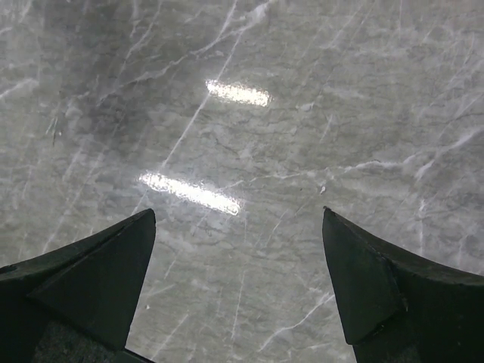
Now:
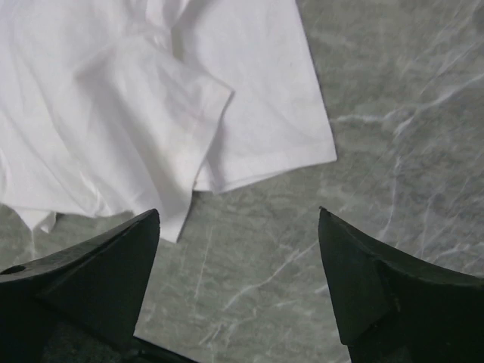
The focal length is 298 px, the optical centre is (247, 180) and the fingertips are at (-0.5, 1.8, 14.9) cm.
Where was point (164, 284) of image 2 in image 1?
[203, 325]
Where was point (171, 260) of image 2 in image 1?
[208, 302]
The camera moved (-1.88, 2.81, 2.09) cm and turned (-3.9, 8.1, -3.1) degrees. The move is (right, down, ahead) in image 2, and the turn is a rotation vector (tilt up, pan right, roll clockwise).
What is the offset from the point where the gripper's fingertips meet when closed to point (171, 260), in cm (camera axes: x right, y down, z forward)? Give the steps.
Same point in image 1: (208, 302)
Lens distortion: small
With the camera's turn undone = (208, 302) rotated by (3.9, -8.1, 3.1) degrees = (159, 279)
Disparity in y = 279 − 260 = 19 px
Pixels from centre = 279 − 180 = 99 px
Depth = (focal length × move down − pixels from centre × move ahead) ÷ disparity = (298 × 2.81 − 99 × 2.09) ÷ 19 = (837.38 − 206.91) ÷ 19 = 630.47 ÷ 19 = 33.2 cm
Right of the camera ≈ -8.6 cm
Down from the camera ≈ 9.0 cm
Offset = (right, down, depth) − fingertips = (-8.6, 9.0, 33.2) − (-0.5, 1.8, 14.9) = (-8.1, 7.2, 18.3) cm
If I closed now, would that point be between the fingertips? no
